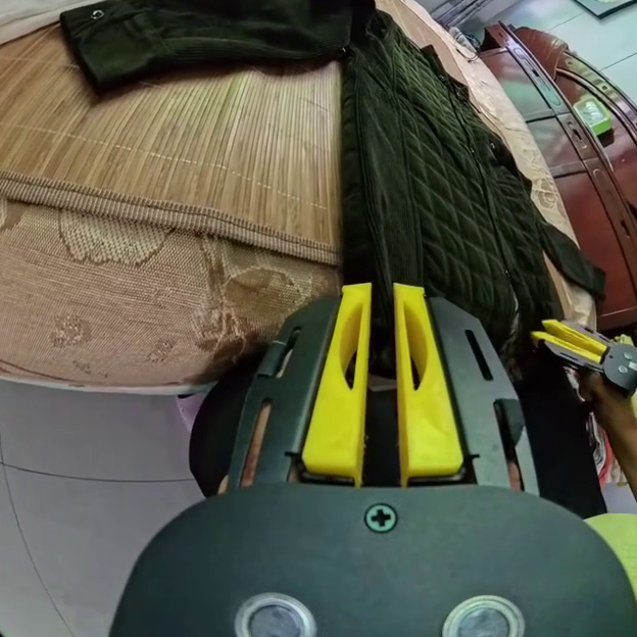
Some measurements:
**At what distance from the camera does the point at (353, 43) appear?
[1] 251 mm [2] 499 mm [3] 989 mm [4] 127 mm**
1

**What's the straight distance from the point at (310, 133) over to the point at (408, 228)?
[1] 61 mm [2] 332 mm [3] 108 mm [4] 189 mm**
3

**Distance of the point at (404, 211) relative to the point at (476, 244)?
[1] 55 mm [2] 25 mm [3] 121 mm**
3

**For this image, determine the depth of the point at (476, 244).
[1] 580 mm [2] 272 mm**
2

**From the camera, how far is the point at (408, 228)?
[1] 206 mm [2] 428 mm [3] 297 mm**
1

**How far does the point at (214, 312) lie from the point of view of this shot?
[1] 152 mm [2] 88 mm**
1

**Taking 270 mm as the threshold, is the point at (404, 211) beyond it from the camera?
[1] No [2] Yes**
1

